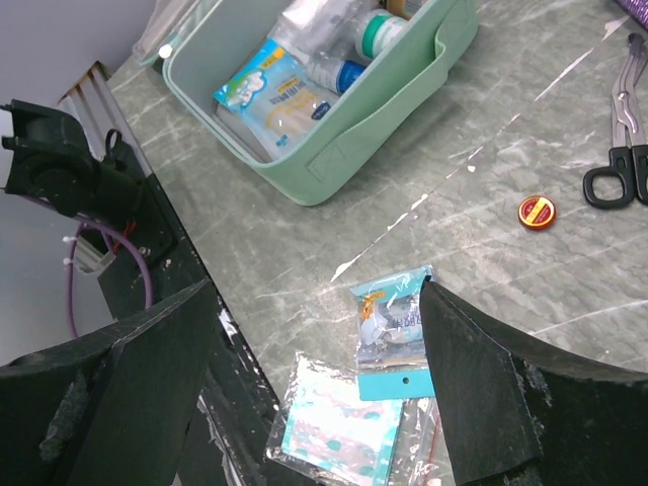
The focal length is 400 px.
**gripper to the teal packet at (x=392, y=361): go left or go right?**
Easy: right.

**How far into the scene is the teal packet at (x=392, y=361), counting from the camera?**
Estimated at 0.310 metres.

